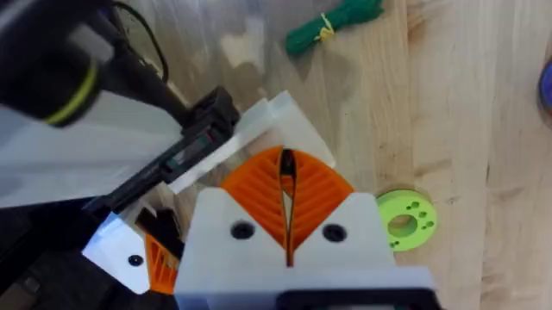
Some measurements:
**Question:** How far do you reckon the point seen at (185, 146) is from the surface at (436, 181)? Report lengths in centimetres.
**Answer:** ~34.8 cm

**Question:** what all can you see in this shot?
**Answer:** there's a white and orange gripper, part of another gripper, some black equipment, a green bundle with a yellow tie, a lime green disc with holes, a white object and part of a blue round thing on a wooden surface.

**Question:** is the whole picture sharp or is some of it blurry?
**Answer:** some of it is blurry

**Question:** For this image, determine the depth of the point seen at (185, 146). Report lengths in centimetres.
**Answer:** ~16.9 cm

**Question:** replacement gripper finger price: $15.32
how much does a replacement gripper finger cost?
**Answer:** a replacement gripper finger costs $15.32.

**Question:** Along the viewing direction, how far away is the surface at (436, 181)? Report lengths in centimetres.
**Answer:** ~40.6 cm

**Question:** From the camera, how far is the surface at (435, 257)? Report lengths in centimetres.
**Answer:** ~45.9 cm

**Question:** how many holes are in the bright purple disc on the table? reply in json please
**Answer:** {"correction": "the disc with holes is lime green, not bright purple", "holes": "one big one in the middle plus several small ones"}

